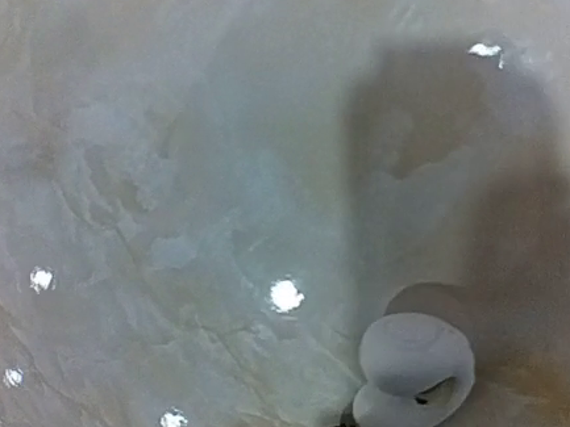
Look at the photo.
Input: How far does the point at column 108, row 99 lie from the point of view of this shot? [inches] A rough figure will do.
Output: 4 inches
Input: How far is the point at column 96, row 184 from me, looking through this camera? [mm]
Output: 107 millimeters
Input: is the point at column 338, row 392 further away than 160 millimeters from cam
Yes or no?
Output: no
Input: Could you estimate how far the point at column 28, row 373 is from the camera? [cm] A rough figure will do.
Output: 14 centimeters
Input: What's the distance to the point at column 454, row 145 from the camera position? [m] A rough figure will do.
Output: 0.07 meters
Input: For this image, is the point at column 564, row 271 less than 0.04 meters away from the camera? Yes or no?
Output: no
